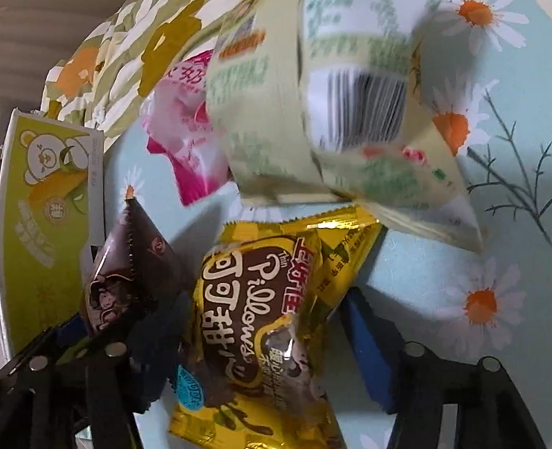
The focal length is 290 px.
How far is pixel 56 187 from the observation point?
8.29 inches

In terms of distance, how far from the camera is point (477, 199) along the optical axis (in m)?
0.092

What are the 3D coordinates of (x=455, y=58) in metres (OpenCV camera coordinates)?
(0.084, -0.076, 0.094)

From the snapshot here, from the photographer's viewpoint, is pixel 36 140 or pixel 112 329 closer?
pixel 112 329

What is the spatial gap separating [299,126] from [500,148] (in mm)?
89

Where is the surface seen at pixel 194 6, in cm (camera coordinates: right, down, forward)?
(-17.9, -49.6, 48.5)

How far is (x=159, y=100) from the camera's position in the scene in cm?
13.2

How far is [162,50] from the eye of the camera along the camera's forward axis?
0.517m

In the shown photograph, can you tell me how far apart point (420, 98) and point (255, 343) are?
0.119 meters

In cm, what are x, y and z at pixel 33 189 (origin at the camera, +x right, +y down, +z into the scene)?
(-22.1, -3.2, 18.7)

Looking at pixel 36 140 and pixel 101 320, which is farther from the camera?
pixel 36 140

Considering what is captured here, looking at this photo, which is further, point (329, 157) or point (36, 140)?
point (36, 140)

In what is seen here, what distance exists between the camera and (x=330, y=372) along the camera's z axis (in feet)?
0.406

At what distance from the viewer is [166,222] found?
0.196 m

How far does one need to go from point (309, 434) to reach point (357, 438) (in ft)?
0.215

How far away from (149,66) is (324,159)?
0.685 m

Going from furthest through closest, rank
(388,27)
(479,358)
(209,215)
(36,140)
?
(36,140), (209,215), (479,358), (388,27)

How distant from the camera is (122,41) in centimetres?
69.3

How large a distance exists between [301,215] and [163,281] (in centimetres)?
8.2

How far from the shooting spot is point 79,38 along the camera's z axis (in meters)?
0.891

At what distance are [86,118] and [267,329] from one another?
1045 mm

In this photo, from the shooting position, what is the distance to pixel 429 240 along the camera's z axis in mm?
104

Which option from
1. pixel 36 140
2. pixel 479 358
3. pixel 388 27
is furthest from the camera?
pixel 36 140
